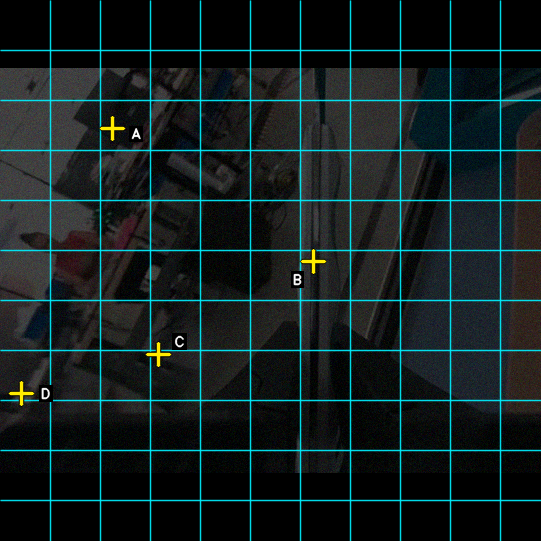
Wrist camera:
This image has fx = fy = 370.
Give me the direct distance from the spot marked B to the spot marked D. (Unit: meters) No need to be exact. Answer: Close to 5.9 metres.
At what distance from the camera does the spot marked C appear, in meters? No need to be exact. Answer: I'd say 2.9 metres.
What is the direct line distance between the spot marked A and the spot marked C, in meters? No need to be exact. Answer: The distance is about 1.8 metres.
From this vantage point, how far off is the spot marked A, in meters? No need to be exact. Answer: Maybe 2.8 metres.
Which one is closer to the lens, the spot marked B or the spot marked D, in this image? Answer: Should be the spot marked B.
